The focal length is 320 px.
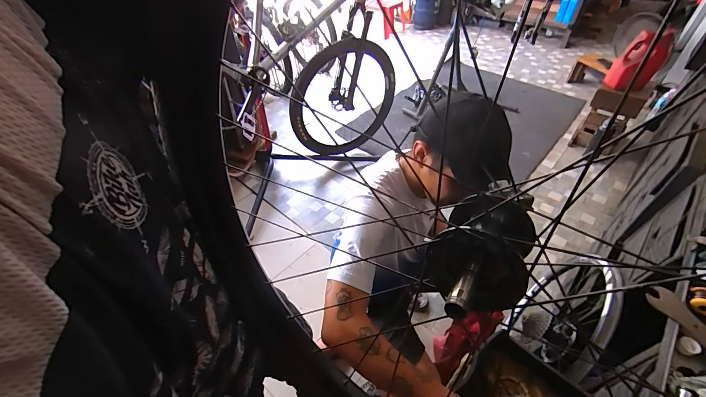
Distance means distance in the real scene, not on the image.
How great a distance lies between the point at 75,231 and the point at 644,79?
2.557 metres

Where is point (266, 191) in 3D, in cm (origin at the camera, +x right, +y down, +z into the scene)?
(-52.3, -4.1, 191.3)

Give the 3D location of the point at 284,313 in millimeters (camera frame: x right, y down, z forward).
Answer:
(-93, 158, 434)

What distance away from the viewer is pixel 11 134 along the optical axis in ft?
0.578

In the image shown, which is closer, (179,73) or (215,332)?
(179,73)

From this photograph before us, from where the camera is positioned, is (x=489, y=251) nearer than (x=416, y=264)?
Yes

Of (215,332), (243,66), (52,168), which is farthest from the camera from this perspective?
(243,66)

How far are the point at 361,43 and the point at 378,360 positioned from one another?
1580 mm

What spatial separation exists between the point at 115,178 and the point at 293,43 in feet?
4.351

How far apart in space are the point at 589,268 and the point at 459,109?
2.343 ft

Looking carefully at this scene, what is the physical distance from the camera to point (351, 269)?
64.5cm

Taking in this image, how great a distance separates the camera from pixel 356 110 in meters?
2.171

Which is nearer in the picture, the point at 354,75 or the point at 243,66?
the point at 243,66

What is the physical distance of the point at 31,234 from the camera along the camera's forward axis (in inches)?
6.92

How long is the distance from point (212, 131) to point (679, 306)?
2.333 ft

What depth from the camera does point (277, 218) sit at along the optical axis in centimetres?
182.2

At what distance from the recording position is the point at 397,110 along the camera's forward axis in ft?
8.163

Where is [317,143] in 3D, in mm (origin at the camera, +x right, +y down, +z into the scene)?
(-222, -339, 1956)

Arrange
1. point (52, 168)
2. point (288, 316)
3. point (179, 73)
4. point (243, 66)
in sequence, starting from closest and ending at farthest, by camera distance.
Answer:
point (52, 168)
point (179, 73)
point (288, 316)
point (243, 66)

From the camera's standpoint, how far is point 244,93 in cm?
190.5

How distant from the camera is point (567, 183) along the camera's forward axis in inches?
75.89

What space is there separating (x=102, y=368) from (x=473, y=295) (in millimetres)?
257

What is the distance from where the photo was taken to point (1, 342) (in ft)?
0.516
